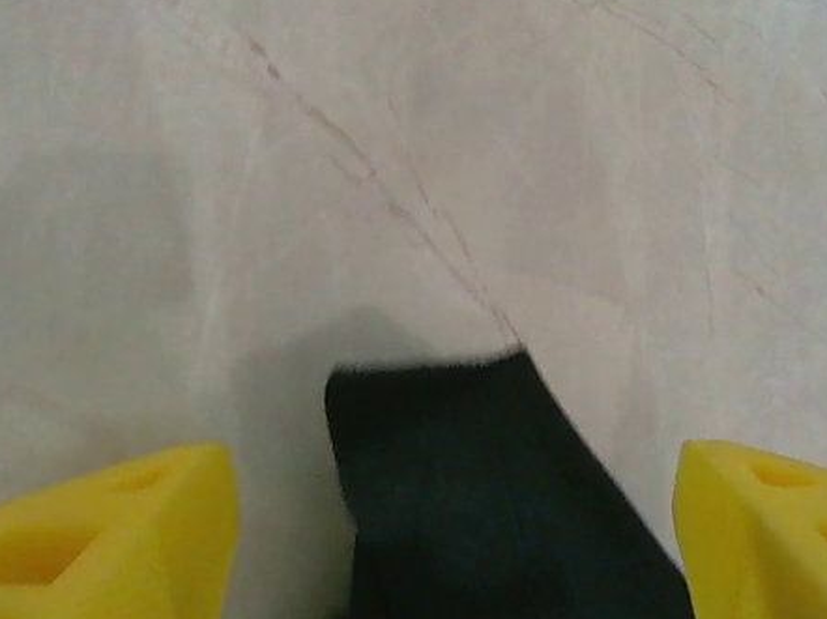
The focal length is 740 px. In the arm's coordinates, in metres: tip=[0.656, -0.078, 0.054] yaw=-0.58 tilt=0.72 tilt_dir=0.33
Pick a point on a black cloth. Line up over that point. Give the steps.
Black cloth: pixel (500, 541)
Spot straight below the gripper: (423, 463)
Error right in the picture: about 0.011 m
Error up in the picture: about -0.012 m
Picture right, in the arm's axes = (cos(yaw), sin(yaw)) = (cos(-0.58), sin(-0.58)) = (0.836, -0.548)
Picture up, in the arm's axes = (-sin(yaw), cos(yaw)) = (0.548, 0.836)
Move = error right * picture right + error up * picture up = 0.011 * (0.836, -0.548) + (-0.012) * (0.548, 0.836) = (0.003, -0.016) m
Target = tip + move = (0.656, -0.078) + (0.003, -0.016) = (0.659, -0.094) m
Length of the move = sqrt(0.003^2 + (-0.016)^2) = 0.016 m
Lined up to begin with (within 0.02 m)? 0.016 < 0.02, so yes
